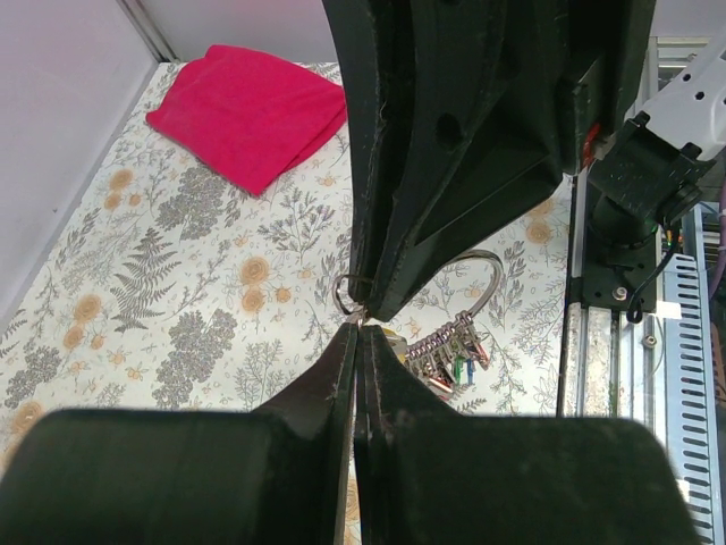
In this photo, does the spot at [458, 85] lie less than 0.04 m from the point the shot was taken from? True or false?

False

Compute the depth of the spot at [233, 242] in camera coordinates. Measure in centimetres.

Close to 58.6 cm.

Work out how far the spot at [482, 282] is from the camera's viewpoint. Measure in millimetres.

497 mm or so.

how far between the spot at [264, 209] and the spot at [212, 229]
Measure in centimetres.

The distance is about 7.7 cm.

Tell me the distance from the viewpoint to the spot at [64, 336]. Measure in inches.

Looks like 22.5 in.

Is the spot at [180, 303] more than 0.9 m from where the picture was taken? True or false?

False

